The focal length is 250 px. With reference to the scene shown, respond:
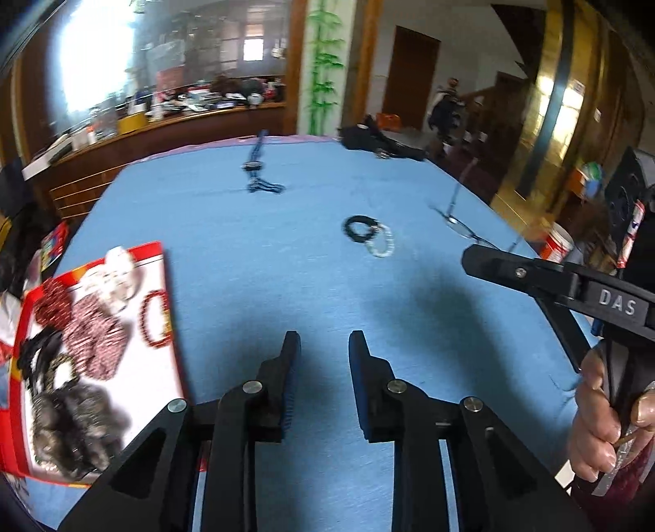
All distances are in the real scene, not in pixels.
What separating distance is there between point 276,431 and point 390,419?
3.6cm

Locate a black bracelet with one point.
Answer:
(360, 228)

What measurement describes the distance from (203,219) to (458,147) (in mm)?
3343

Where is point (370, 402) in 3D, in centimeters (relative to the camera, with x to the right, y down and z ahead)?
(1.5, 4.3, 7.5)

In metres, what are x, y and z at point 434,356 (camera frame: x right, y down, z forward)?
(0.113, 0.085, 0.234)

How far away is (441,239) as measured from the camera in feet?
1.239

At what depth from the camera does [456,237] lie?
0.388 meters

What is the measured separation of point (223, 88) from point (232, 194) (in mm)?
572

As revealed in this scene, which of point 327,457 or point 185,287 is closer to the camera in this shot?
point 327,457

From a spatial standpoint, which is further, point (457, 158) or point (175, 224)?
point (457, 158)

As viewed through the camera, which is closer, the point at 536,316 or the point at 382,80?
the point at 536,316

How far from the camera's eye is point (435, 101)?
7.163 feet

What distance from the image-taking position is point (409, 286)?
299mm

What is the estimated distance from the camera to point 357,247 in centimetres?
34.0

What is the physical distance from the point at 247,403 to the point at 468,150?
3.512 metres

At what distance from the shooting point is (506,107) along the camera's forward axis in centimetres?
192.3

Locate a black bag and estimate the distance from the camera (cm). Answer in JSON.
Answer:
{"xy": [381, 143], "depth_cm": 63.3}

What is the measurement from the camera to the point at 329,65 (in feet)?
2.417

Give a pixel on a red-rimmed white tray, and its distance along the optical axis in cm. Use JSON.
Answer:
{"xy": [147, 377], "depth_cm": 17.9}

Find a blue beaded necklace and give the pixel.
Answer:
[256, 185]

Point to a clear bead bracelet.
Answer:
(383, 246)

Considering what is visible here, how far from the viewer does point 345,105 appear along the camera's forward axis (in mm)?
865
